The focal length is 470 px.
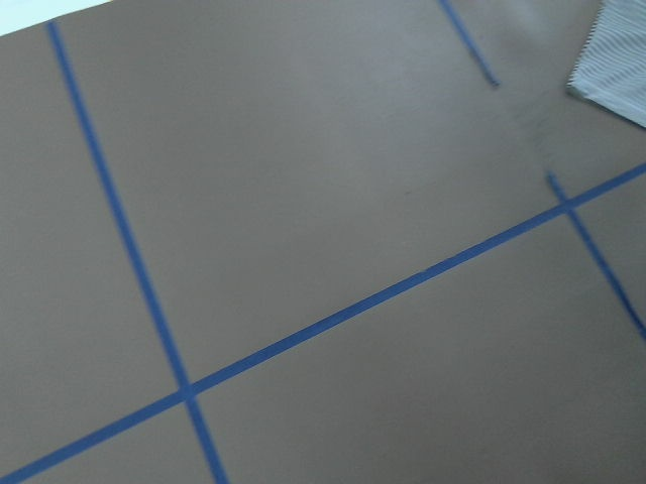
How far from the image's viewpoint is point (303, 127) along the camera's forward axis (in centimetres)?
47.4

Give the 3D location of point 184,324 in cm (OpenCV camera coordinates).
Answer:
(-12.3, 7.0, 41.4)

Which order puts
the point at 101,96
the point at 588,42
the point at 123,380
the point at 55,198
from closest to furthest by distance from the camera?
the point at 123,380 < the point at 55,198 < the point at 101,96 < the point at 588,42

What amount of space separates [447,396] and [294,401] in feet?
0.449

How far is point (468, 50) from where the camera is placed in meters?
0.516

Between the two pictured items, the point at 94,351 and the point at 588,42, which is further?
the point at 588,42

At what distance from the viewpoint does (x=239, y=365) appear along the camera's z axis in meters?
0.409

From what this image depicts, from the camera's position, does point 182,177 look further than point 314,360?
Yes

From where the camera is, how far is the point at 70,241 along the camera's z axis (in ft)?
1.388

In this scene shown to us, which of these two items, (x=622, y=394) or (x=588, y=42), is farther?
(x=588, y=42)

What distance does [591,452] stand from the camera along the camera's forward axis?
0.418 metres

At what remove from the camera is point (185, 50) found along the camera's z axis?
19.05 inches

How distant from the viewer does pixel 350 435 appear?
403 mm

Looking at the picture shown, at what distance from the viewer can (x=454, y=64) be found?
1.674 feet

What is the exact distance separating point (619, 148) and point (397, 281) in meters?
0.290

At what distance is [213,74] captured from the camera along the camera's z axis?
480 millimetres

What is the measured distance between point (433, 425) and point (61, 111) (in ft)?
1.496

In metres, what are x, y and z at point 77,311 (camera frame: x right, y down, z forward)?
(-0.214, 0.058, 0.408)

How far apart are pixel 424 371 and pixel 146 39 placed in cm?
42.9

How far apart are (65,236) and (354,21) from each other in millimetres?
368

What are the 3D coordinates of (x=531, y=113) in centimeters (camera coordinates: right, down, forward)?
(22.3, -14.1, 50.3)

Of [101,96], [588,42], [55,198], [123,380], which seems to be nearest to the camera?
[123,380]

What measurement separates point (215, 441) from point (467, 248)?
28.8cm
